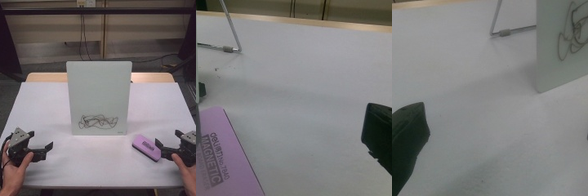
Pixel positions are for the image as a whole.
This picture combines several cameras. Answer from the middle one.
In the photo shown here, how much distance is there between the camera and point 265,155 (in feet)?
0.546

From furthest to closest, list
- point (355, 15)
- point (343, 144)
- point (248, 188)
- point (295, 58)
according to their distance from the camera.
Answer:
point (355, 15), point (295, 58), point (343, 144), point (248, 188)

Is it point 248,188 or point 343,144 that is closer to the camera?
point 248,188

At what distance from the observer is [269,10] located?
1577 mm

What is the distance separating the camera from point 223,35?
1.215 feet

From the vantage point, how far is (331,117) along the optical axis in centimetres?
20.8

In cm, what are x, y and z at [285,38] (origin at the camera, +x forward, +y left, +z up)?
(36.0, 1.8, 11.9)

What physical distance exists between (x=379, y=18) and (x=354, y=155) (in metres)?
1.570

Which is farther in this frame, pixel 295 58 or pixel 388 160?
pixel 295 58

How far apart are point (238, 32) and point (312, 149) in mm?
312

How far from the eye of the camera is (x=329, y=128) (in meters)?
0.197

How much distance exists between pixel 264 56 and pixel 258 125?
0.506ft

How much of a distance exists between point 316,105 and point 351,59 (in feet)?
0.426

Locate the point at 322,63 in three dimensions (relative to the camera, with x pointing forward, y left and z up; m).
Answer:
(0.294, -0.045, 0.055)

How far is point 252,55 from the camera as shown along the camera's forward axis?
12.06 inches

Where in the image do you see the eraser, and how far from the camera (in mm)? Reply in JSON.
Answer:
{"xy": [227, 163], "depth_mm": 128}

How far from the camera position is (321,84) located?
0.253 metres

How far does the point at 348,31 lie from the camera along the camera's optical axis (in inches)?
15.40
